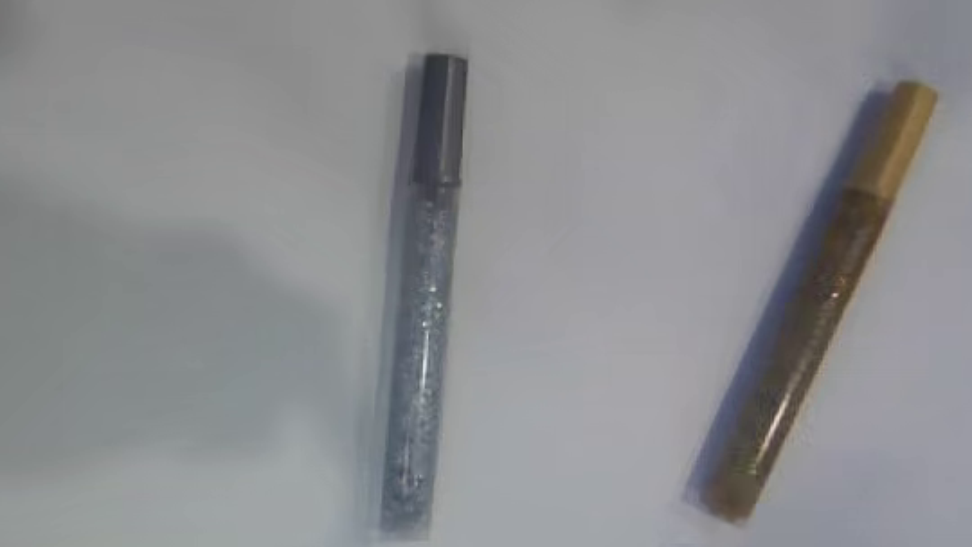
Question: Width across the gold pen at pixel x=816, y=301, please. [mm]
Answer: Just about 13 mm.

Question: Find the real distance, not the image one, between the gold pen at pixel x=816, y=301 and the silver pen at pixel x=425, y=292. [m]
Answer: Approximately 0.106 m.

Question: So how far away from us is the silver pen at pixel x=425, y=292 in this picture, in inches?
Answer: Roughly 9.2 in.

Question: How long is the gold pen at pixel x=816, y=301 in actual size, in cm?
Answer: Around 12.6 cm long.

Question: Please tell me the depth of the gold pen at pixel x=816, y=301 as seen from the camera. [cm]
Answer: About 24.1 cm from the camera.

